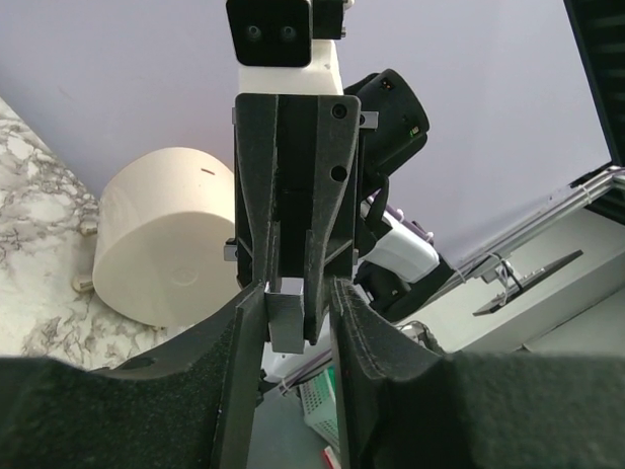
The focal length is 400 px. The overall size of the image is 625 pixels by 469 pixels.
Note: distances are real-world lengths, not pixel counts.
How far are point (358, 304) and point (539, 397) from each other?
0.268 ft

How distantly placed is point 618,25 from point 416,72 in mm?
2678

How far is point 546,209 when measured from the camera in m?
0.848

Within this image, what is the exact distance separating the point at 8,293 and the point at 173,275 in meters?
0.197

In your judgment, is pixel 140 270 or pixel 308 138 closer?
pixel 308 138

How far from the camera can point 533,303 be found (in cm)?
299.2

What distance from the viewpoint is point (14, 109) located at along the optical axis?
0.721m

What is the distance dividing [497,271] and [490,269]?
1.5cm

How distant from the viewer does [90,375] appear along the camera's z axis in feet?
0.118

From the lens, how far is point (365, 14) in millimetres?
706

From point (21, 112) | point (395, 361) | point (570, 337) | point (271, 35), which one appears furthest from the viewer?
point (570, 337)

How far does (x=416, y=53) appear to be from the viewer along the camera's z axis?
74.2 centimetres

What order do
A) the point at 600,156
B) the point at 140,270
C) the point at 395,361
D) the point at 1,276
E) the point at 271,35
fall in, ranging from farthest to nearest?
the point at 600,156 > the point at 140,270 > the point at 1,276 > the point at 271,35 > the point at 395,361

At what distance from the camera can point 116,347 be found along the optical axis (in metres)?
0.572

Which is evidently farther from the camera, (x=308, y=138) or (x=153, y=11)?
(x=153, y=11)

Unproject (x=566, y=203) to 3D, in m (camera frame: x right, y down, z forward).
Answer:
(0.537, -0.066, 0.826)

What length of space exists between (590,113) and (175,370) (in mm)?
1001

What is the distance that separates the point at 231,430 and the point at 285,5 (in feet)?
0.615

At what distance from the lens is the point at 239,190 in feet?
0.723

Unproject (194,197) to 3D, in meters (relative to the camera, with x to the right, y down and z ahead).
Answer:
(-0.163, -0.052, 0.554)

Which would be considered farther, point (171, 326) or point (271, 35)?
point (171, 326)

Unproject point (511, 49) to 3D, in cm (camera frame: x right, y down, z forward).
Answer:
(38.3, -35.7, 75.7)

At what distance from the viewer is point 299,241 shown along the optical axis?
221mm
